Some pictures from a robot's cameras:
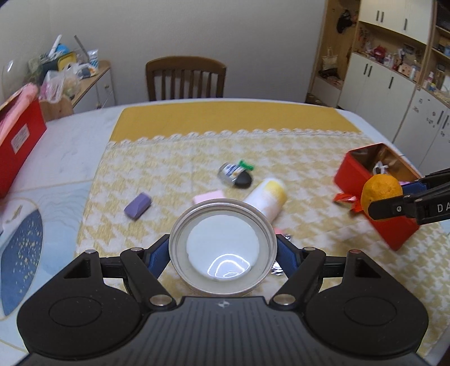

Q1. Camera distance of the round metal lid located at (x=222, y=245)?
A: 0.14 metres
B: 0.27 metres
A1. A

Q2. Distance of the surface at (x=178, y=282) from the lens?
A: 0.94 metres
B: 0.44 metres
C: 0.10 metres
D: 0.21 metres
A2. D

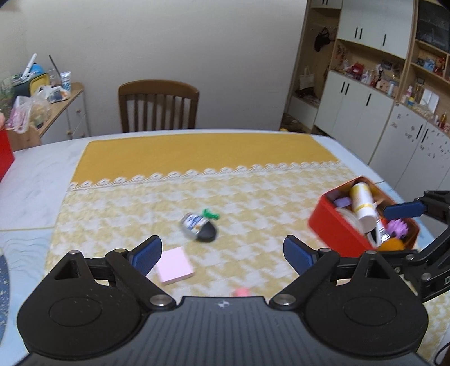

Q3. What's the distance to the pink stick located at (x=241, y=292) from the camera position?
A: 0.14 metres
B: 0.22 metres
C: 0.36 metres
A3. B

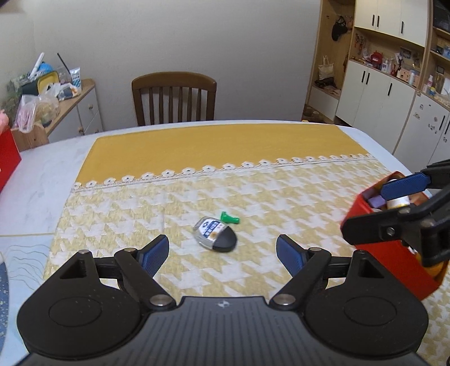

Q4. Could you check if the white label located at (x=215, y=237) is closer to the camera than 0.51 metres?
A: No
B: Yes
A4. B

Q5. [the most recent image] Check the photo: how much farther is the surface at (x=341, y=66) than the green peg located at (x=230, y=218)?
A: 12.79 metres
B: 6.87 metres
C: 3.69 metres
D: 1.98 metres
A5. D

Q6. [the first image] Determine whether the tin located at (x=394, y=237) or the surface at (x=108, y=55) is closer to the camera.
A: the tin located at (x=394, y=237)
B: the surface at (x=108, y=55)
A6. A

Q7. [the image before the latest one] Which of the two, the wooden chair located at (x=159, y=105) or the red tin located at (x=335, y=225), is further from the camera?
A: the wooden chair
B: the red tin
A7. A

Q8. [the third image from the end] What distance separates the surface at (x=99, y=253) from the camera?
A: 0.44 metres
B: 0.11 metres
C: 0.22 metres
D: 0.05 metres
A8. C

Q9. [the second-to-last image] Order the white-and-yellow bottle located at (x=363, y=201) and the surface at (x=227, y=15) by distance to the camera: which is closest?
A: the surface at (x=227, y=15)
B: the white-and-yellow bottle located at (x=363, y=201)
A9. B

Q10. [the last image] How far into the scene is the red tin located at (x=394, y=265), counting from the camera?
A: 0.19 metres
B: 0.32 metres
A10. A

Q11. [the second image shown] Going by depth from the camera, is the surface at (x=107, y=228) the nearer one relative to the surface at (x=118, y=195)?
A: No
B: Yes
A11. B

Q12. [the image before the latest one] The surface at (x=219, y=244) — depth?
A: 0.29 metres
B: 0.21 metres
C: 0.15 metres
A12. A

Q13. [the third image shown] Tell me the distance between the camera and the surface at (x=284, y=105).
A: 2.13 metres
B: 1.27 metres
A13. B

